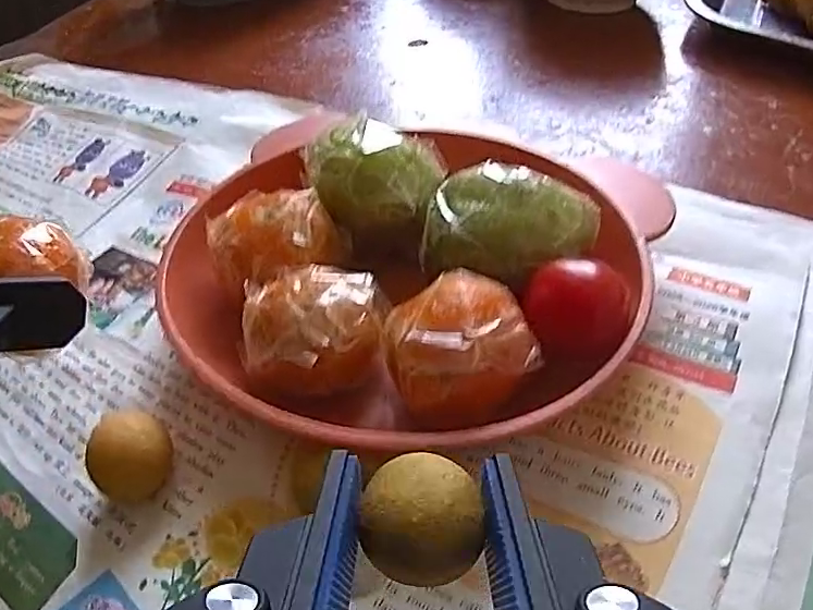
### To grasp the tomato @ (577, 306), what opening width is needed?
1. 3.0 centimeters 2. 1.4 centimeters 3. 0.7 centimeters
1. 3.0 centimeters

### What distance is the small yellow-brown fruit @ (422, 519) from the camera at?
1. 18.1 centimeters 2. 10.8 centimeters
2. 10.8 centimeters

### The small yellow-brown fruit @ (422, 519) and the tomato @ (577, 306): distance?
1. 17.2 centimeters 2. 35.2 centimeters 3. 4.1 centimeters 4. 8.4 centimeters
4. 8.4 centimeters

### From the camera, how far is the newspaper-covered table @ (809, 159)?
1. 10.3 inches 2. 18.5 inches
1. 10.3 inches

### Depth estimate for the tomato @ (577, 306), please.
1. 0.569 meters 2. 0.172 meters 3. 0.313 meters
2. 0.172 meters

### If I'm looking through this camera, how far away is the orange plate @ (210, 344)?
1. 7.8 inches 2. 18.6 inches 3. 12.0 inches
1. 7.8 inches

